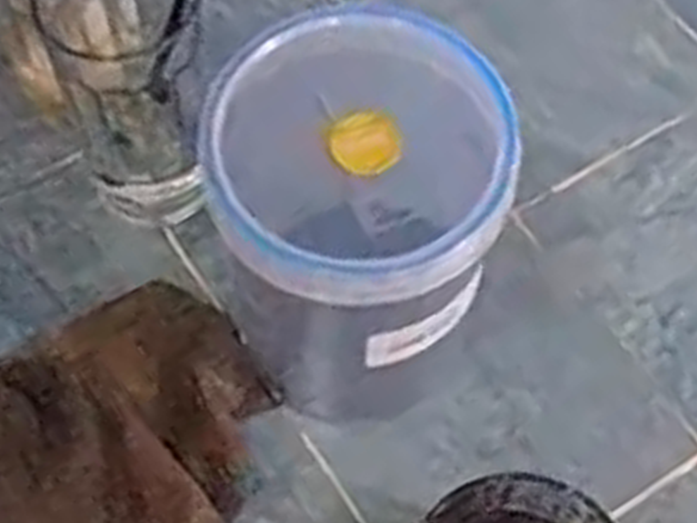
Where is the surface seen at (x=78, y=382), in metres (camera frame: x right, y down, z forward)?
(-0.120, 0.054, 0.578)

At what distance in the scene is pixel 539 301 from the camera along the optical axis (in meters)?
0.629

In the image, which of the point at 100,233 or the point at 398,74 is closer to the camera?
the point at 398,74

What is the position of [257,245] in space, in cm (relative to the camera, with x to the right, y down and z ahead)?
(-3.3, -0.6, 47.0)

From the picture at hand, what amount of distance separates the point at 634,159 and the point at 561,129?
40 mm

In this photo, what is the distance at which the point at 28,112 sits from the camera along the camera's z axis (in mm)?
678

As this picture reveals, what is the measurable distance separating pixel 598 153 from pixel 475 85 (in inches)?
8.00

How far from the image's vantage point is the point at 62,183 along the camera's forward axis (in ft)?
2.161

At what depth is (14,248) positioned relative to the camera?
0.651 metres

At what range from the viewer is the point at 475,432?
23.49 inches

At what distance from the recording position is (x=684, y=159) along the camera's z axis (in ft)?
2.204

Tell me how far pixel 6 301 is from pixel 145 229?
0.077 meters

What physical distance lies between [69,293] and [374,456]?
6.88 inches

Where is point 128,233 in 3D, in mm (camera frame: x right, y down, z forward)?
(-111, -14, 655)

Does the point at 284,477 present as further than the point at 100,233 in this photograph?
No

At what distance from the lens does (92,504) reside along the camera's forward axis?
55.9 cm

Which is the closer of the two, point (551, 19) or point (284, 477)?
point (284, 477)

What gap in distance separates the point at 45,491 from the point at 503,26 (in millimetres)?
351

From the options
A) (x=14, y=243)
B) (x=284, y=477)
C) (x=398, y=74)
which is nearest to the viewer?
(x=398, y=74)

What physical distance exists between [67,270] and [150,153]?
0.234 feet

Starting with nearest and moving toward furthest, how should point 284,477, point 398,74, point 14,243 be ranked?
point 398,74
point 284,477
point 14,243

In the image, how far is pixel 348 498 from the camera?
58.3 cm

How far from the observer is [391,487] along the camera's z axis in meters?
0.587
